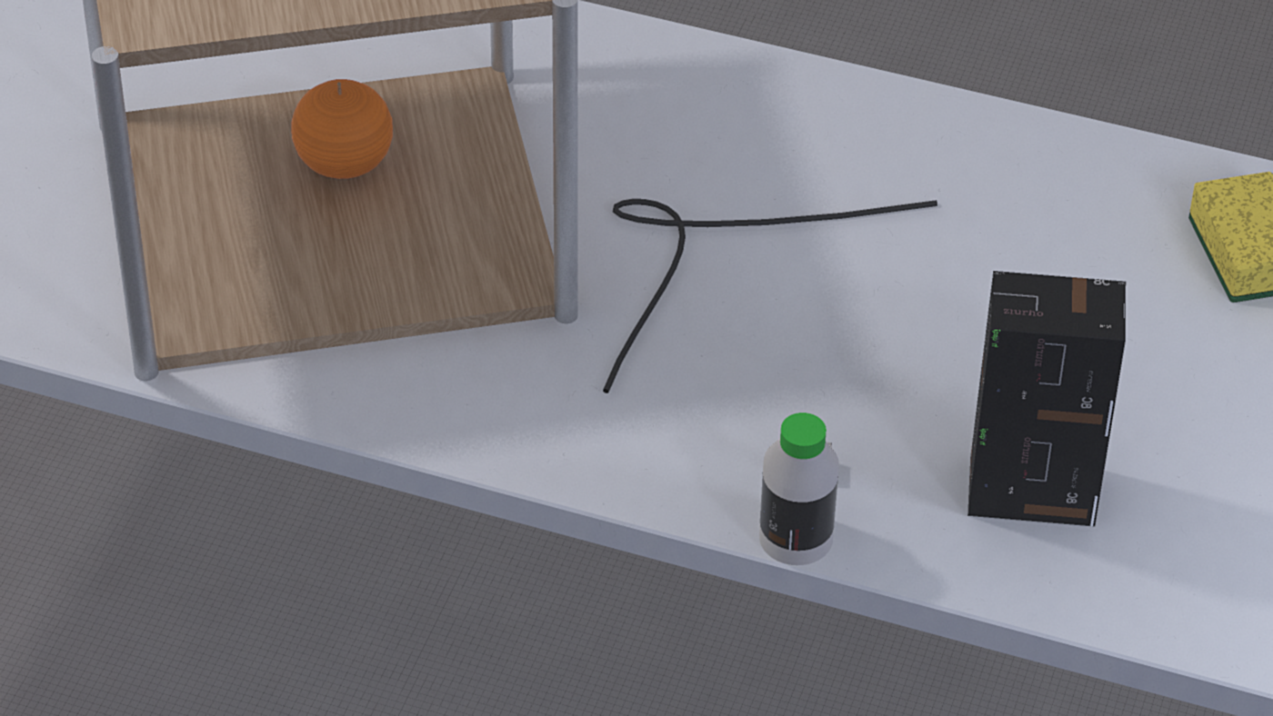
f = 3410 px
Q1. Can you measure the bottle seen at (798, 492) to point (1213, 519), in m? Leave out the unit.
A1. 0.30

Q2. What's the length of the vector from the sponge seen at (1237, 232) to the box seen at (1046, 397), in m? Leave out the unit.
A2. 0.31

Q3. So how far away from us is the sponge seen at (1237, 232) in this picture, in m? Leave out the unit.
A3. 2.48

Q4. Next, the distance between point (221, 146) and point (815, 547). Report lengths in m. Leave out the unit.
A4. 0.59

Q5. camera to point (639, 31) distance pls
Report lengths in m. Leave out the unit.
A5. 2.68

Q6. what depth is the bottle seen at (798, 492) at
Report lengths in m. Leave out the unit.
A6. 2.25

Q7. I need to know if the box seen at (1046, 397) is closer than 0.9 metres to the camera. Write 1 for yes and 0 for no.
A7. 0

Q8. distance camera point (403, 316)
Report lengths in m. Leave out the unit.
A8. 2.44

